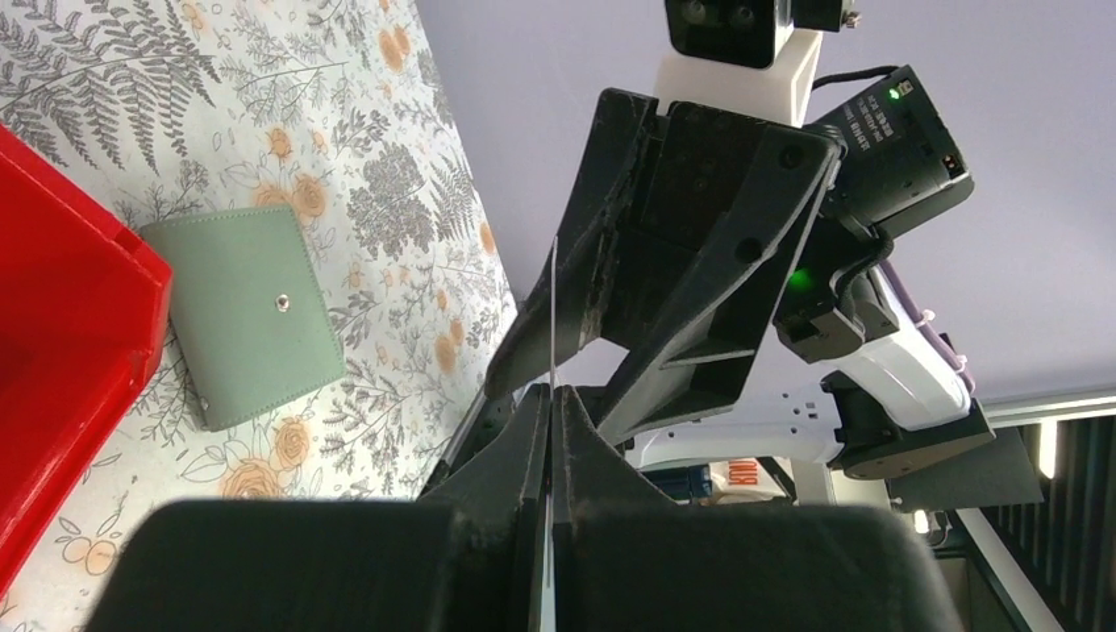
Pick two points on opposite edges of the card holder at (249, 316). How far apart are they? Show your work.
True size: about 10.3 cm
Edges: (214, 214), (279, 406)
Apparent size = sqrt((279 - 214)^2 + (406 - 214)^2) = 203 px
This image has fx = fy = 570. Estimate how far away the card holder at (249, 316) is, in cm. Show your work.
Depth = focal length * true size / apparent size = 570 * 10.3 / 203 = 28.9 cm
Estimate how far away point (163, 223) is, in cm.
26.3
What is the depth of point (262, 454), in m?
0.313
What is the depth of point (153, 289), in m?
0.189
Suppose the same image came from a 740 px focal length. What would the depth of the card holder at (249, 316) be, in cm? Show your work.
Depth = focal length * true size / apparent size = 740 * 10.3 / 203 = 37.5 cm
